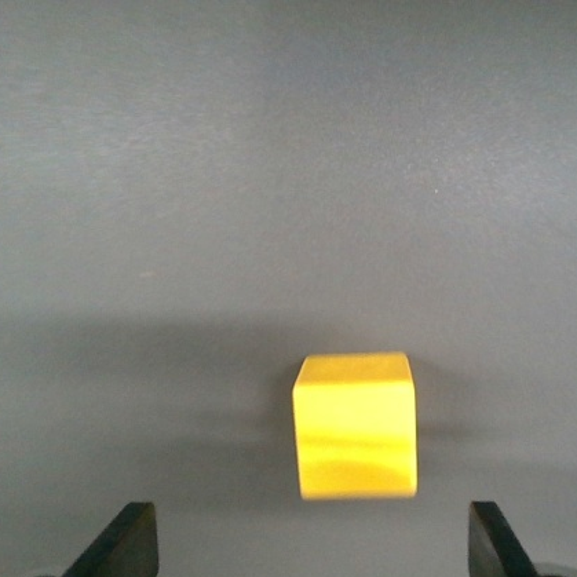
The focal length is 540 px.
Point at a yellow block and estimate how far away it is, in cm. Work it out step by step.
Location: (353, 398)
Endpoints: (295, 427), (415, 424)
Apparent size = sqrt((415 - 295)^2 + (427 - 424)^2) = 120 px
Actual size: about 4.8 cm
Distance from the camera = focal length * actual size / apparent size = 540 * 4.8 / 120 = 21.6 cm
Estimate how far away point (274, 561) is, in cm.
28.5
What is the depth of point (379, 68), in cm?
23.8
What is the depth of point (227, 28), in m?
0.237
